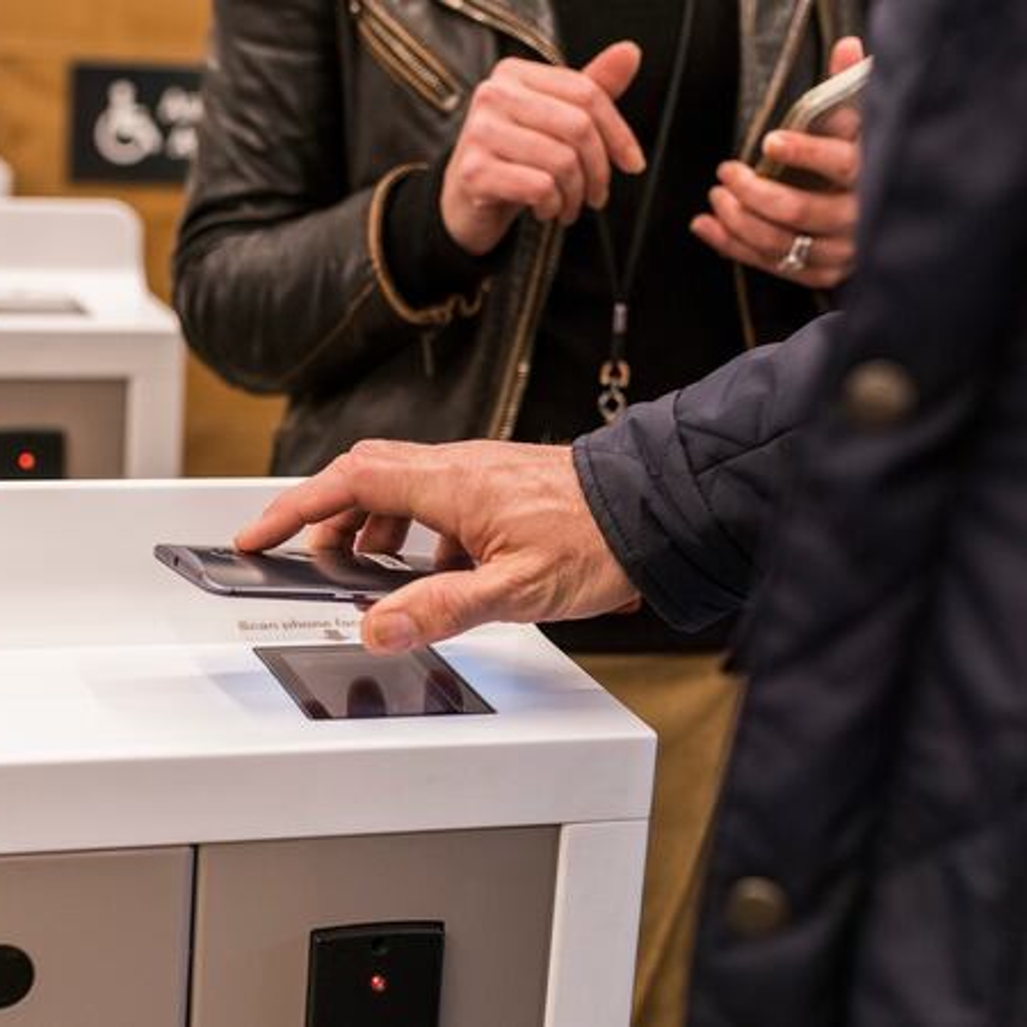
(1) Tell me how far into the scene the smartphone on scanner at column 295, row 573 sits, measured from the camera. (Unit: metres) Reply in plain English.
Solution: In this image, the depth of the smartphone on scanner at column 295, row 573 is roughly 1.59 m.
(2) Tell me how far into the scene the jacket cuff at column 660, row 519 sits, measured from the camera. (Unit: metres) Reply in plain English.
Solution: In this image, the depth of the jacket cuff at column 660, row 519 is roughly 1.59 m.
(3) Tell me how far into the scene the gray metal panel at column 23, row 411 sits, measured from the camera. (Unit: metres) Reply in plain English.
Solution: In this image, the depth of the gray metal panel at column 23, row 411 is roughly 2.32 m.
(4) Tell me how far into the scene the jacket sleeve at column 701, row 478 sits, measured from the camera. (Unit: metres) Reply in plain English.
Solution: In this image, the depth of the jacket sleeve at column 701, row 478 is roughly 1.58 m.
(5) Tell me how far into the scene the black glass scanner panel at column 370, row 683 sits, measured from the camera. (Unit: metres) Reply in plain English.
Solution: In this image, the depth of the black glass scanner panel at column 370, row 683 is roughly 1.63 m.
